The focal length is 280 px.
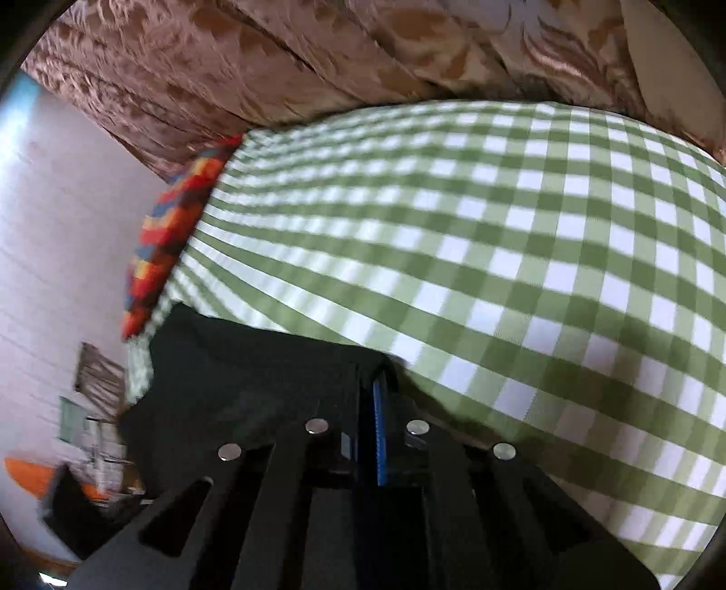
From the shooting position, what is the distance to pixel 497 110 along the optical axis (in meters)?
0.157

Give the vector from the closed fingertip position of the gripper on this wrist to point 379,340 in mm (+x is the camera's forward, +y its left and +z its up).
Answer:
(14, -8, 17)

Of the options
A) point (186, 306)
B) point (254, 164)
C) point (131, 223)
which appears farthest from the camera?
point (131, 223)

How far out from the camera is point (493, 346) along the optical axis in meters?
0.111

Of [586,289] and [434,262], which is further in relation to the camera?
[434,262]

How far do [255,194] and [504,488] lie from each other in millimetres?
369

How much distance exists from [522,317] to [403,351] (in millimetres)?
59

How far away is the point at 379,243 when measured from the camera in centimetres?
16.8

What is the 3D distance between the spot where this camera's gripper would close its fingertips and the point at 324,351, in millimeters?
36

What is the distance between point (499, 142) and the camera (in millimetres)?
147

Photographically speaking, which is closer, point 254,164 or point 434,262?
point 434,262

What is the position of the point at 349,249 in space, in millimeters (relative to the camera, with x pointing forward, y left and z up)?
(180, 8, 35)

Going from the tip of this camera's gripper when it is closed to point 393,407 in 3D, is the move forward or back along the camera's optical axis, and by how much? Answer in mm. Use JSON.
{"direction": "back", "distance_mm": 40}

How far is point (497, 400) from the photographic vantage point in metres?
0.101

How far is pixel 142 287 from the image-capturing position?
0.378m

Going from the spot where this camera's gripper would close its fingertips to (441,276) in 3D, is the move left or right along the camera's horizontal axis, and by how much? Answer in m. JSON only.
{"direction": "right", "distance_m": 0.040}

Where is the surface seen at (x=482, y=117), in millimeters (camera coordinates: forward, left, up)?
(162, -92, 141)

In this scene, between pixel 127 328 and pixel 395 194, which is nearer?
pixel 395 194

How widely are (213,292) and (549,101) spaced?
0.374 metres

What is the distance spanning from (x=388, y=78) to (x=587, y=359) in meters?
0.267

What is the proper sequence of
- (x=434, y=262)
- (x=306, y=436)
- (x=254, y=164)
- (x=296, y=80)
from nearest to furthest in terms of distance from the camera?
(x=306, y=436) → (x=434, y=262) → (x=296, y=80) → (x=254, y=164)

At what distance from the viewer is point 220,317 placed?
0.249 meters

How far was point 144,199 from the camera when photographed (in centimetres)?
119.2

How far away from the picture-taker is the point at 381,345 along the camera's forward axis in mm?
142

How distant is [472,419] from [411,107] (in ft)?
0.848

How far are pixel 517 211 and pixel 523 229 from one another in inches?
0.50

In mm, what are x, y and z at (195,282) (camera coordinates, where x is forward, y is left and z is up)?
(330, 226, 27)
